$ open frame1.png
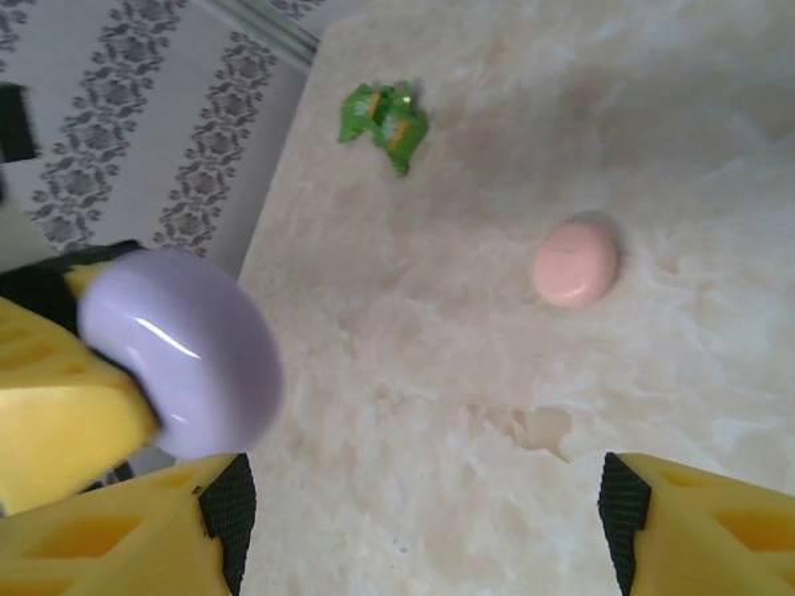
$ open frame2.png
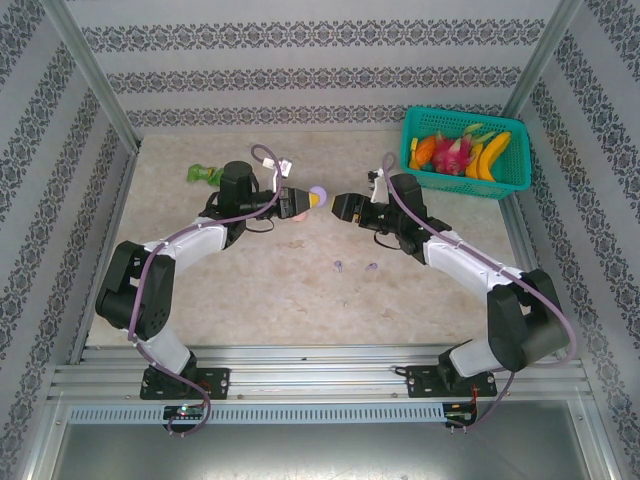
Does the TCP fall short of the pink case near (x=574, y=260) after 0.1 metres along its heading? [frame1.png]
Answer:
yes
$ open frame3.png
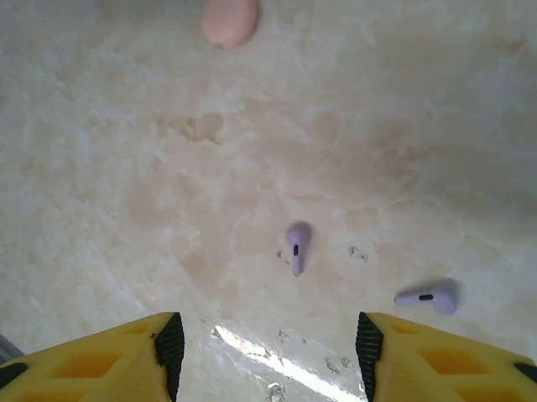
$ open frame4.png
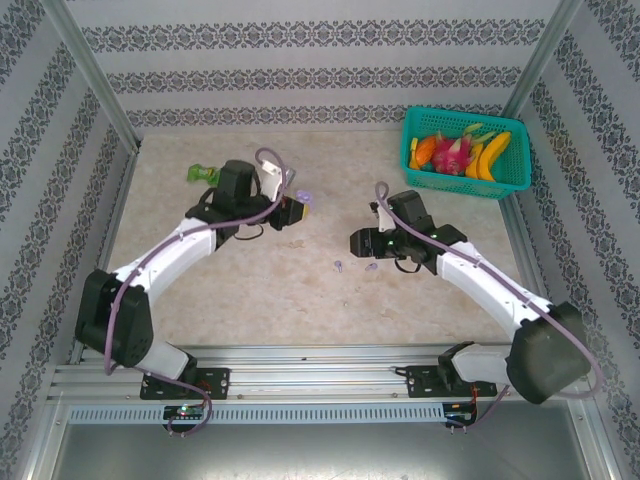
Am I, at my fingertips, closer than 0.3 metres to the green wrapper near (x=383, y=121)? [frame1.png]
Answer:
no
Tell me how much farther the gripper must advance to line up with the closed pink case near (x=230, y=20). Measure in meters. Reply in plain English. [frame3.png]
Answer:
About 0.226 metres.
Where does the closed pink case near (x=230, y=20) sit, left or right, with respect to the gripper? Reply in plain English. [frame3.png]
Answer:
left
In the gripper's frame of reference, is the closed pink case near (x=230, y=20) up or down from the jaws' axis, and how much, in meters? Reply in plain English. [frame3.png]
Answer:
The closed pink case near (x=230, y=20) is 0.091 metres up.
